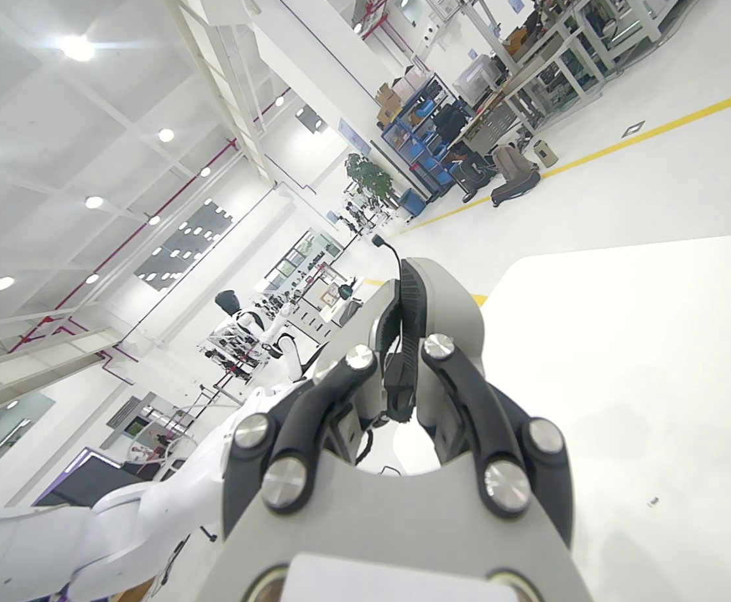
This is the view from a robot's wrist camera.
How far off is the surface at (x=58, y=320) from whoever took this picture? Answer in feet. -> 23.5
I want to know how far the surface at (x=570, y=167) is from the camera. Answer in feet. -> 7.3
Report the depth value at the surface at (x=673, y=578). Answer in feet. -> 0.8
Estimate the distance between the camera and the surface at (x=604, y=514). Answer in feet. -> 1.0
